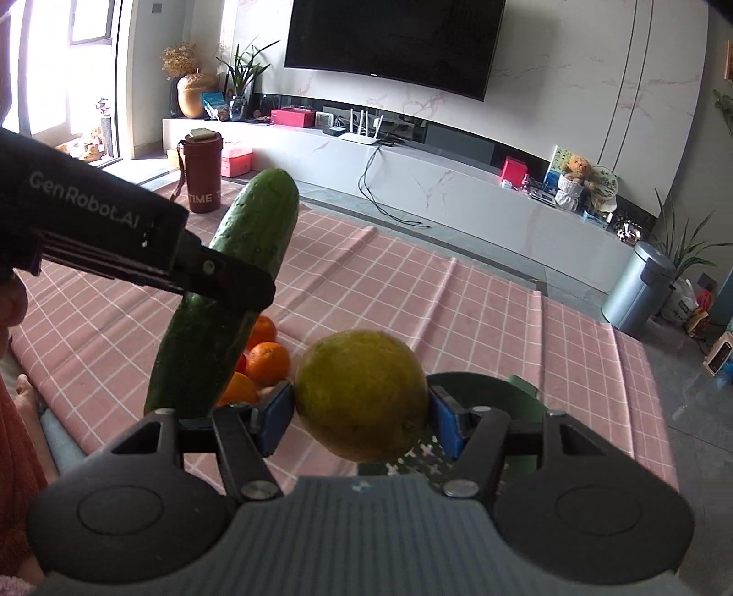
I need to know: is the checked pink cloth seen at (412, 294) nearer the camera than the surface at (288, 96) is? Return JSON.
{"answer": true}
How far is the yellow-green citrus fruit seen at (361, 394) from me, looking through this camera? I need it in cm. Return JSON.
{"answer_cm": 11.7}
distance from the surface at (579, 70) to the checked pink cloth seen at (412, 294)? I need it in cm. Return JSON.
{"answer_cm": 172.0}
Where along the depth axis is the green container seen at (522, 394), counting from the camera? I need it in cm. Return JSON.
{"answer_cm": 28.4}
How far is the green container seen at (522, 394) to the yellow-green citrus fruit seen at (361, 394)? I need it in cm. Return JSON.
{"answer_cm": 22.8}
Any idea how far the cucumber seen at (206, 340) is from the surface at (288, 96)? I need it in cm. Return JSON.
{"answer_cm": 233.2}
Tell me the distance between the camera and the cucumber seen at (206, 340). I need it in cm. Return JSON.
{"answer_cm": 12.3}
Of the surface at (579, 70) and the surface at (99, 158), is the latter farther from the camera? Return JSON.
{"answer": true}
